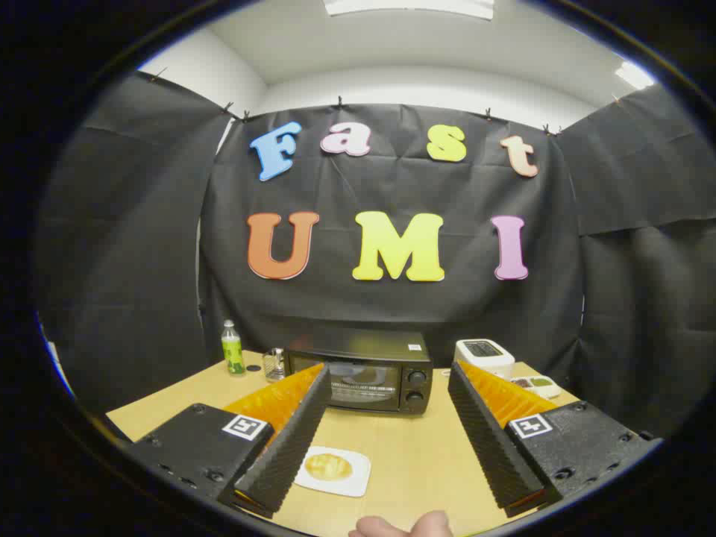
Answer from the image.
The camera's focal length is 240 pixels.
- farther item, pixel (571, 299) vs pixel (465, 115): pixel (465, 115)
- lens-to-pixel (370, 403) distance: 49cm
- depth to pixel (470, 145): 92cm
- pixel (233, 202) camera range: 98cm
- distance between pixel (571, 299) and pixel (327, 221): 117cm
